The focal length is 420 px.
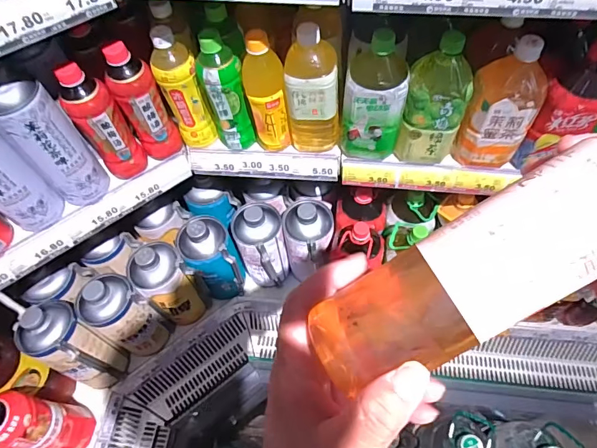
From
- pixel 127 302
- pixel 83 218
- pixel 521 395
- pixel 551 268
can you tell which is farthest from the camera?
pixel 521 395

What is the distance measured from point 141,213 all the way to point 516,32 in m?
0.739

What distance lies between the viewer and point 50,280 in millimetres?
837

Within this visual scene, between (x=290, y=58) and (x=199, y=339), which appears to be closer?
(x=290, y=58)

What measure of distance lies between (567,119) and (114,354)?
937 mm

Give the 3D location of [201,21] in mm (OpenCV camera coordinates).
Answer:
(-149, -312, 660)

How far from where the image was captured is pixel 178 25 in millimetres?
637

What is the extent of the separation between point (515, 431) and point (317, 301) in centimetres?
94.7

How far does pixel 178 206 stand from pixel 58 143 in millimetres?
344

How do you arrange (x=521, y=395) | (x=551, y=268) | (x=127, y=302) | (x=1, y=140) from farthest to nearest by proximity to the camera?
(x=521, y=395) → (x=127, y=302) → (x=1, y=140) → (x=551, y=268)

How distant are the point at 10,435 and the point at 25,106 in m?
0.526

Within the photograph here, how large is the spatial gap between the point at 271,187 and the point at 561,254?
74.8 centimetres

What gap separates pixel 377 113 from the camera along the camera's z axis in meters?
0.620

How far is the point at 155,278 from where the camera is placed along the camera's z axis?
83.9 centimetres

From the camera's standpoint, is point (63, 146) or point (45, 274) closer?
point (63, 146)

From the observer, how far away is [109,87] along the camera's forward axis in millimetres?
602

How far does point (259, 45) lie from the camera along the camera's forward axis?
571mm

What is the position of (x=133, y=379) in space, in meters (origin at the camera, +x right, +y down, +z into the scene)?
(-0.369, 0.349, 0.957)

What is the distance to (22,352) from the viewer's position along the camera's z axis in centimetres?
77.8

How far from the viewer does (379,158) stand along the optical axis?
711 mm

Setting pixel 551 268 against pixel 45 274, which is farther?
pixel 45 274

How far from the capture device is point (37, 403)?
0.748 m

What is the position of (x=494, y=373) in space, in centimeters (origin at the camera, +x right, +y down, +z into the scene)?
(46.9, 35.8, 99.5)
